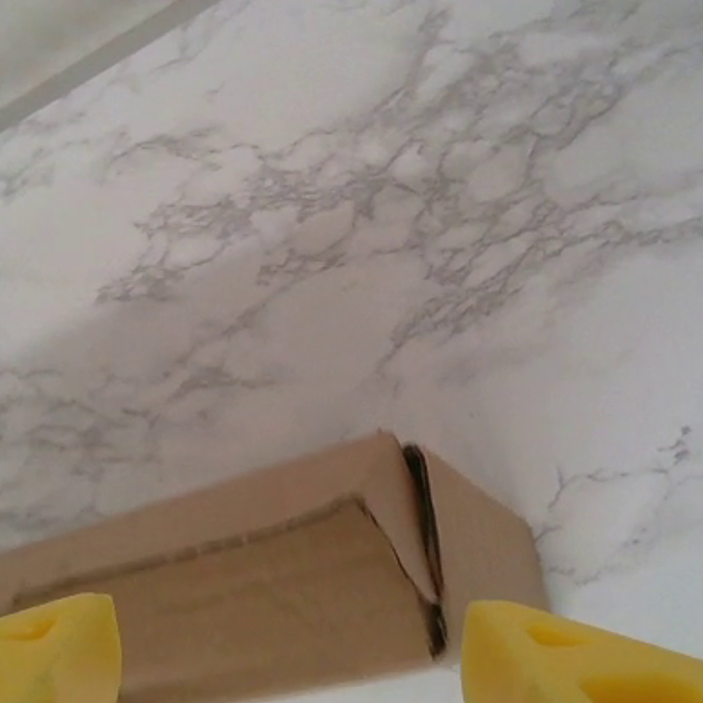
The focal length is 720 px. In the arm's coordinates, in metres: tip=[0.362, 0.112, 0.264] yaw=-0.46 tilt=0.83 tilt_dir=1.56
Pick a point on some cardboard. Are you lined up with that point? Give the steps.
Cardboard: pixel (333, 565)
Spot straight below the gripper: (444, 609)
Error right in the image ≈ -0.023 m
Error up in the image ≈ 0.010 m
Image right, in the arm's axes = (cos(yaw), sin(yaw)) = (cos(-0.46), sin(-0.46)) = (0.896, -0.444)
Image up, in the arm's axes = (-sin(yaw), cos(yaw)) = (0.444, 0.896)
Move = error right * image right + error up * image up = -0.023 * (0.896, -0.444) + 0.010 * (0.444, 0.896) = (-0.016, 0.019) m
Goal = tip + move = (0.362, 0.112) + (-0.016, 0.019) = (0.346, 0.131) m
Length of the move = sqrt((-0.016)^2 + 0.019^2) = 0.025 m
Lined up (within 0.02 m)? 0.025 >= 0.02, so no
